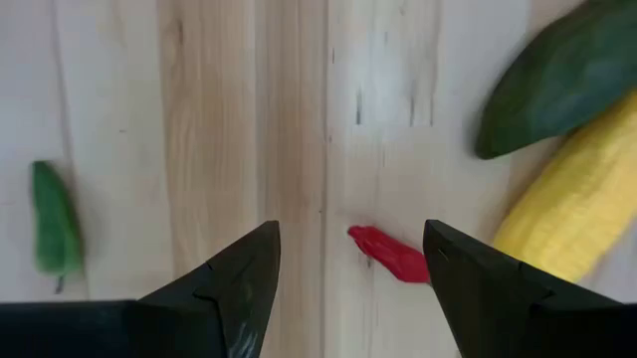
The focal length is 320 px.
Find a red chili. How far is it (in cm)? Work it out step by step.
Location: (393, 257)
Edges: (383, 265), (397, 239)
Span in pixels = sqrt((397 - 383)^2 + (265 - 239)^2) = 30 px
Real span ≈ 1.5 cm
Distance = focal length * real span / span in pixels = 320 * 1.5 / 30 = 16.0 cm
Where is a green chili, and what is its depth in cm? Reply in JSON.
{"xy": [53, 229], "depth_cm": 14.8}
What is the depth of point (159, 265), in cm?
16.4
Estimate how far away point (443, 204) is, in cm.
16.9
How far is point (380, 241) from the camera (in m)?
0.160
